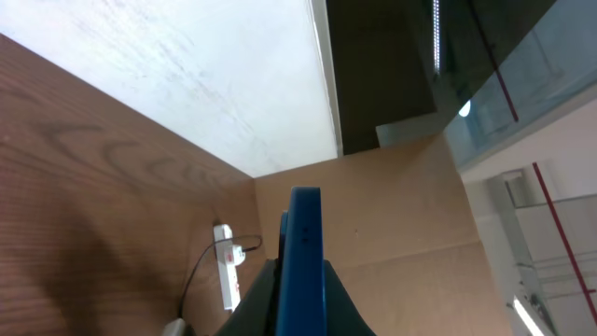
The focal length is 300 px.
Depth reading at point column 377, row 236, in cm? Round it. 109 cm
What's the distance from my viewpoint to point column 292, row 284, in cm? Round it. 7 cm
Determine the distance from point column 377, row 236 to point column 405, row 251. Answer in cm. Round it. 11 cm
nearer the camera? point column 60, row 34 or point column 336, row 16 point column 60, row 34
